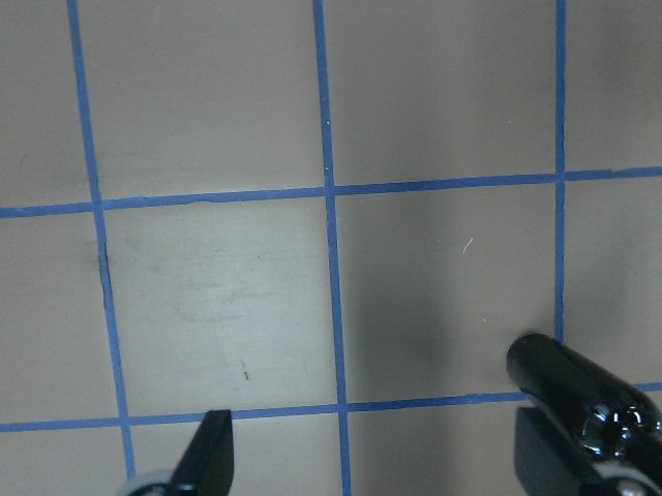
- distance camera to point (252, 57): 47.8 centimeters
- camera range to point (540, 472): 12.8 centimeters
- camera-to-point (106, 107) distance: 48.2 centimeters
